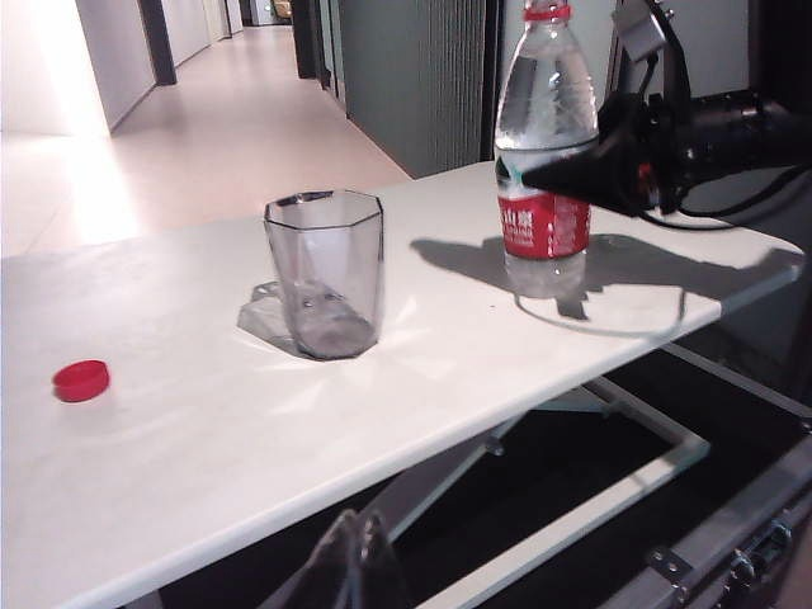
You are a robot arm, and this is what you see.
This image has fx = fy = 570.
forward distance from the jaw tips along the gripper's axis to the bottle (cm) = 36.0
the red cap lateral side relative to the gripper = left
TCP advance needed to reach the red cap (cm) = 24.0
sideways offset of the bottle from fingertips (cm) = 10.6 to the right
